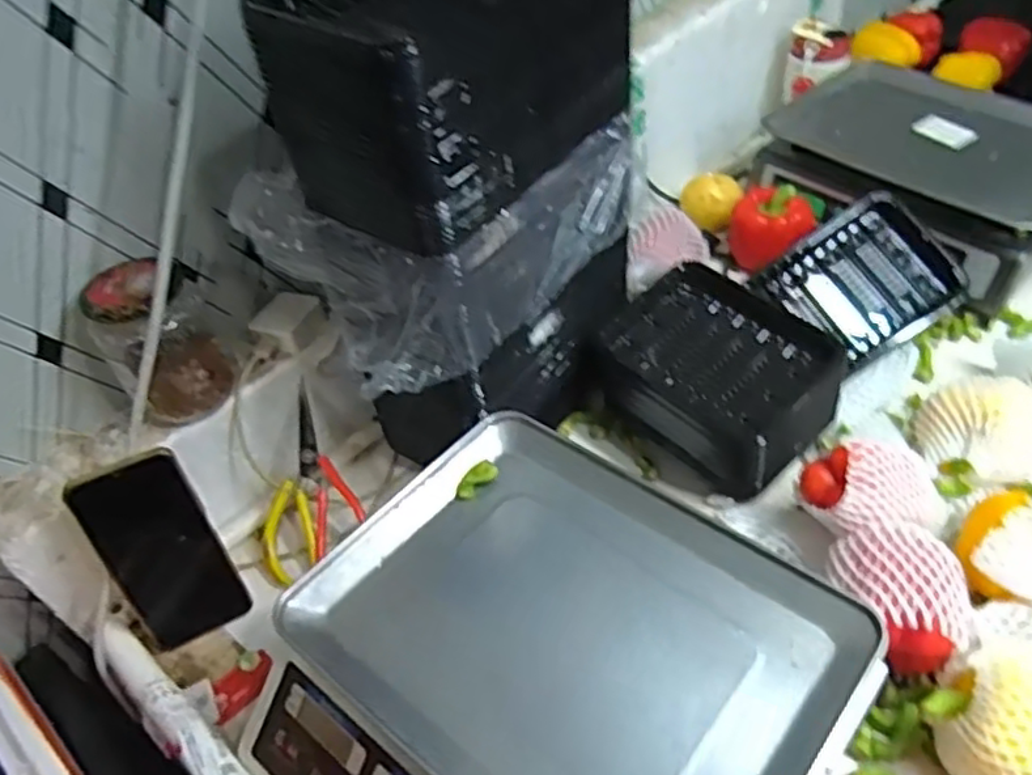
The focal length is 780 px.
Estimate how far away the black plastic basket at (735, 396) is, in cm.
72.4
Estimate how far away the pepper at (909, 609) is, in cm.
56.2
